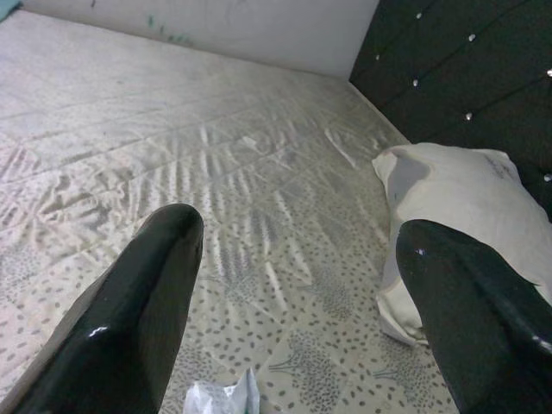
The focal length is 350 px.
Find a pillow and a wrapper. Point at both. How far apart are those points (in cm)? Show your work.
Pillow: at (457, 208), depth ≈ 59.3 cm
Wrapper: at (223, 398), depth ≈ 36.5 cm
Difference across the image ≈ 41.1 cm
Depth difference = 59.3 − 36.5 = 22.8 cm
Distance = √(difference across the image² + depth difference²) = √(41.1² + 22.8²) = 47.0 cm
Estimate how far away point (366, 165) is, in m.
0.952
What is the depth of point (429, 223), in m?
0.097
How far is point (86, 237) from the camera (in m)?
0.508
